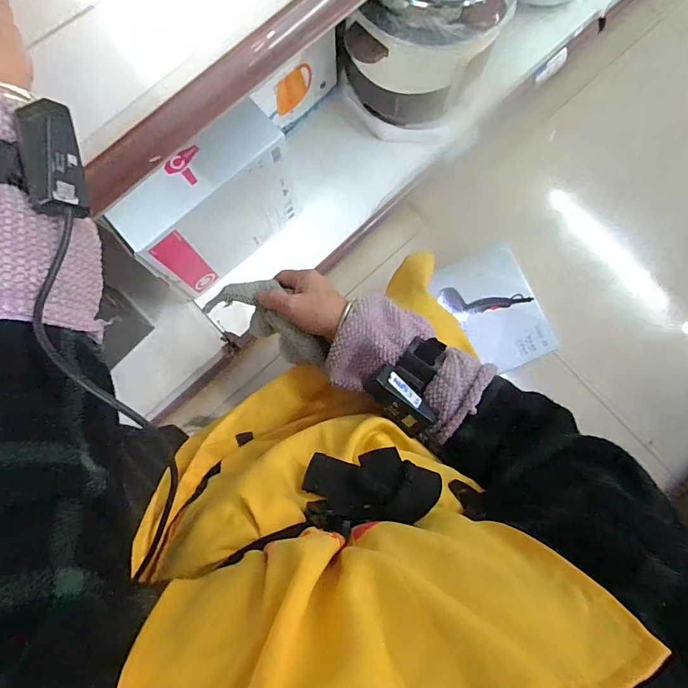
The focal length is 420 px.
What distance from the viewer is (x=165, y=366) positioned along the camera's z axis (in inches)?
30.33

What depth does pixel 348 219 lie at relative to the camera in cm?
91.0

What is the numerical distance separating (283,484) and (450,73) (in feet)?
2.404

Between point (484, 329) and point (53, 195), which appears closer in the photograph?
point (53, 195)

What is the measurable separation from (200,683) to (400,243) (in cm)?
91.7

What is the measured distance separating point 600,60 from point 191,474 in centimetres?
136.7

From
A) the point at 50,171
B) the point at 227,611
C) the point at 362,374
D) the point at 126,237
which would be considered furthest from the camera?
the point at 126,237

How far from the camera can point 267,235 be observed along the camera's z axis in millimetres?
761

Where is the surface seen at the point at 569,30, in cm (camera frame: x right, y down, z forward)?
(46.9, -65.4, 89.1)

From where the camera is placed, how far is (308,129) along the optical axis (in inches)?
31.29

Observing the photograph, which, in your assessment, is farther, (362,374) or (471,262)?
(471,262)

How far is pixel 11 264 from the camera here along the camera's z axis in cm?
25.5

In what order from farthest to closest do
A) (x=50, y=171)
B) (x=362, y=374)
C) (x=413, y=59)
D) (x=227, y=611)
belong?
1. (x=413, y=59)
2. (x=362, y=374)
3. (x=50, y=171)
4. (x=227, y=611)

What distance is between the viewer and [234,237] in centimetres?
69.6

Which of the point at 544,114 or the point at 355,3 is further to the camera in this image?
the point at 544,114

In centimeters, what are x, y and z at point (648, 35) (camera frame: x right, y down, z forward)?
(79.3, -80.4, 112.0)

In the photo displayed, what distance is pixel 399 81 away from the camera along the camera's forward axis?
2.422 feet

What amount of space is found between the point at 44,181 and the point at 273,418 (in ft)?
1.104

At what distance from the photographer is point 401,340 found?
401 millimetres

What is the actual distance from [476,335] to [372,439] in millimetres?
565

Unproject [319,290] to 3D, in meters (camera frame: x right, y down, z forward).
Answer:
(-0.026, -0.055, 0.433)

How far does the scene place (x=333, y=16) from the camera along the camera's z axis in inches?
16.91

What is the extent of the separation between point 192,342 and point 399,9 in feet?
2.046
